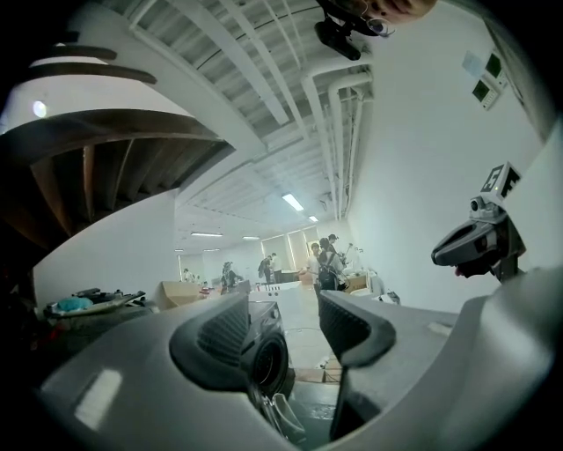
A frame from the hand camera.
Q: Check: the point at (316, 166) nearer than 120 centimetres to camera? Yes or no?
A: No.
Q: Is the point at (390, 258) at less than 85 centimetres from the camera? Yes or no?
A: No.
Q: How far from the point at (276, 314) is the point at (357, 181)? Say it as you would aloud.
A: Two hundred fifty-four centimetres.
